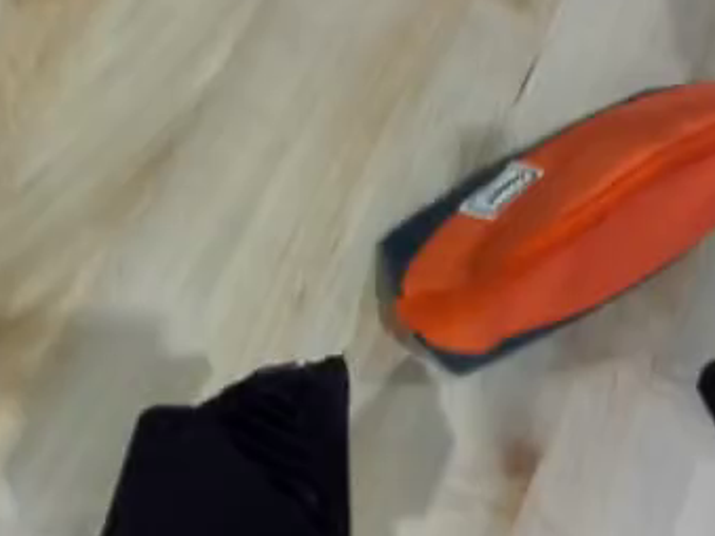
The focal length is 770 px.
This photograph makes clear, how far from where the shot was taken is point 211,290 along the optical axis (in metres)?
0.335

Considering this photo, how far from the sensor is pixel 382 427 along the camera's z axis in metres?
0.351

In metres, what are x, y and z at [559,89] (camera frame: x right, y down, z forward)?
(0.109, -0.096, 0.423)

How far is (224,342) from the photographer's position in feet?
1.091

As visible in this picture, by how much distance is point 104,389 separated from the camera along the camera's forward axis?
0.311 metres

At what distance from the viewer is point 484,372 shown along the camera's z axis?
0.375 m

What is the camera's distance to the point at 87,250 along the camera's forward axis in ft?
1.048

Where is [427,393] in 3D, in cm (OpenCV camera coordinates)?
(3.3, 6.0, 36.2)

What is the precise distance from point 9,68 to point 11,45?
0.010m

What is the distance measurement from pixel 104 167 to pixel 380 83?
140 mm

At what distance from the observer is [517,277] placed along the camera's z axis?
0.302m

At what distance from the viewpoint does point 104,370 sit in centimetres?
31.3

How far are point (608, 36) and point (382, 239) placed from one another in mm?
190

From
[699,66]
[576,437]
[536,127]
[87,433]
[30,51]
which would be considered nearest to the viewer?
[87,433]

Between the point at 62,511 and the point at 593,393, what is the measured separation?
0.261 m

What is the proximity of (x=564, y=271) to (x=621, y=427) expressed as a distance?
0.134m

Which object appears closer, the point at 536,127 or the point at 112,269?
the point at 112,269

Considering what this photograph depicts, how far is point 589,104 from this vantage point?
16.88 inches

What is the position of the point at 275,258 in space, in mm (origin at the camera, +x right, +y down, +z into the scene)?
(-37, -4, 348)

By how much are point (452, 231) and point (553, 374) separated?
105 mm

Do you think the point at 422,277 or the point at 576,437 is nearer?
the point at 422,277

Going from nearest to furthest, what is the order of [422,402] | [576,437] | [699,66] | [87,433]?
[87,433] < [422,402] < [576,437] < [699,66]

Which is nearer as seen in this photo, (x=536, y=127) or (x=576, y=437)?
(x=576, y=437)
